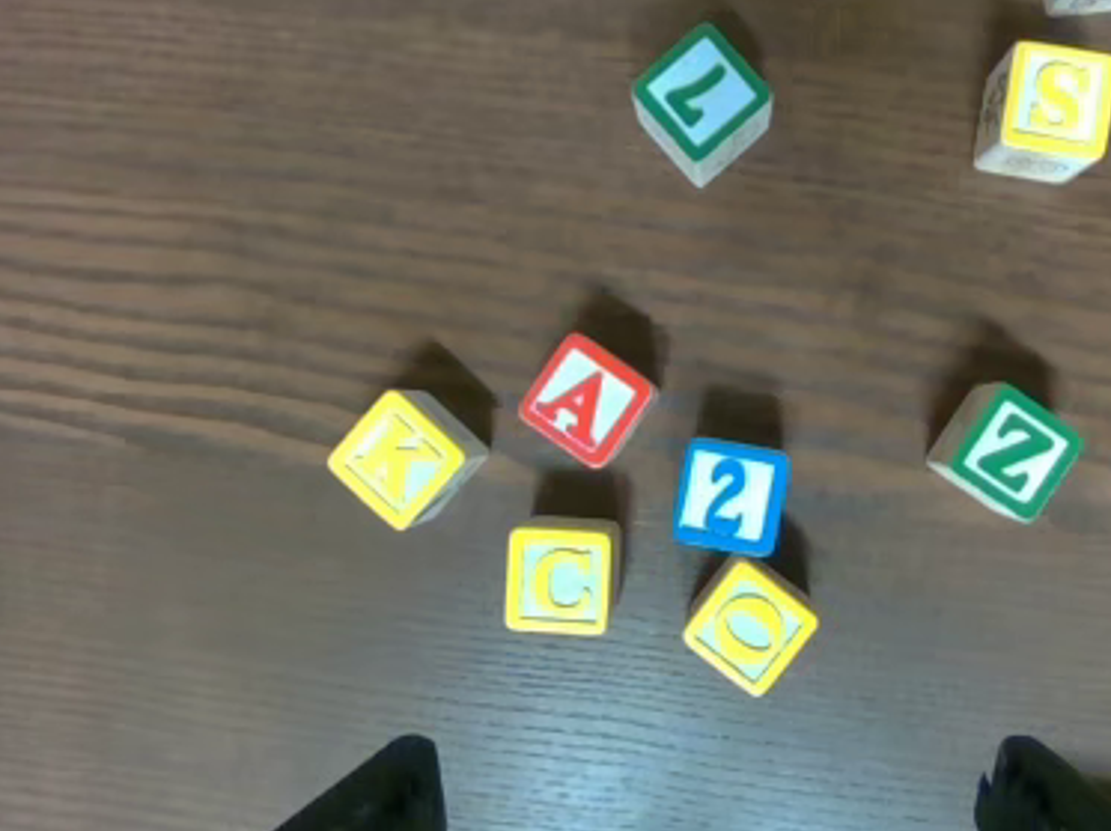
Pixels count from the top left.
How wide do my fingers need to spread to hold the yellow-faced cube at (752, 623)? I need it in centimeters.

The yellow-faced cube at (752, 623): about 3.2 cm.

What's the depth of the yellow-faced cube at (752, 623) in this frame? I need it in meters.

Close to 0.279 m.

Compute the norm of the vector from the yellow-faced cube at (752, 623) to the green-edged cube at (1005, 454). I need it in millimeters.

The distance is about 87 mm.

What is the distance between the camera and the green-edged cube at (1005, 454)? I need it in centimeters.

Approximately 27.6 cm.

